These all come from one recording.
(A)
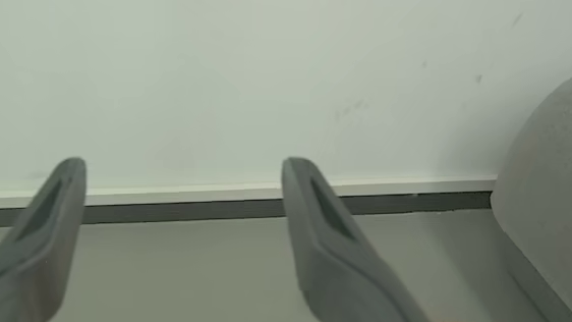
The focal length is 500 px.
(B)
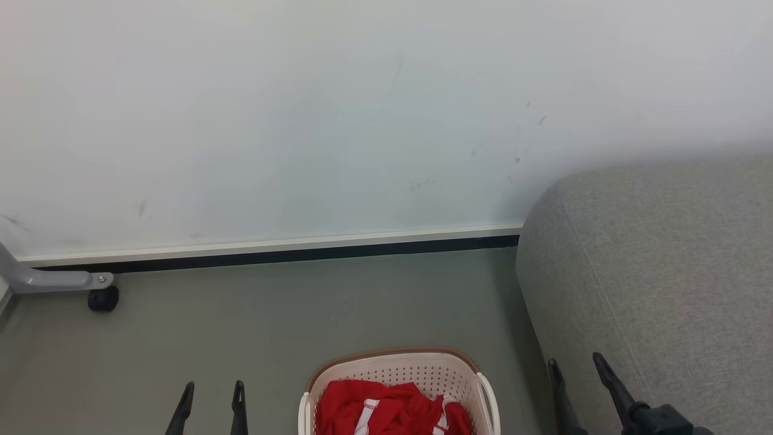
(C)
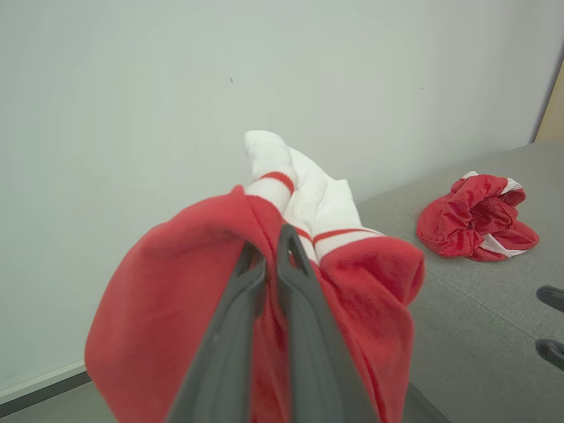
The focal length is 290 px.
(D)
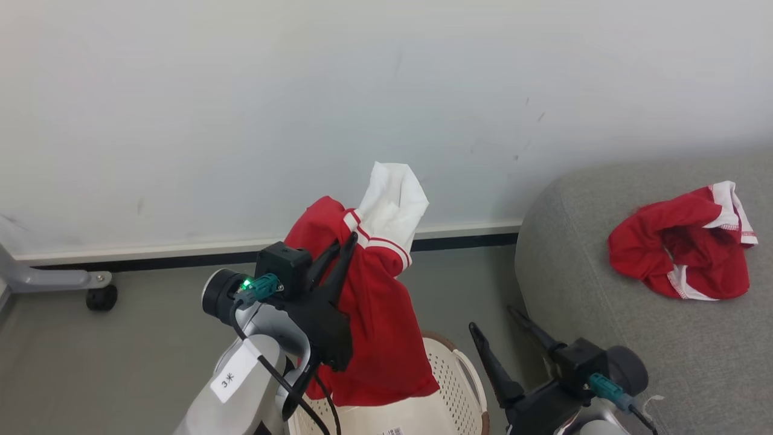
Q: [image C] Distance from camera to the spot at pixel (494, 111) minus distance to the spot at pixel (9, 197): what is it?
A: about 663 millimetres
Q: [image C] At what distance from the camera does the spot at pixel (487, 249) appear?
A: about 466 millimetres
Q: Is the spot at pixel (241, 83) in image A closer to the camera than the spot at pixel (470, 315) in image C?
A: no
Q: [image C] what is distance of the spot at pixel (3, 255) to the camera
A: about 425 millimetres
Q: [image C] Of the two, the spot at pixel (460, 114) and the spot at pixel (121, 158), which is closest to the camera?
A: the spot at pixel (121, 158)
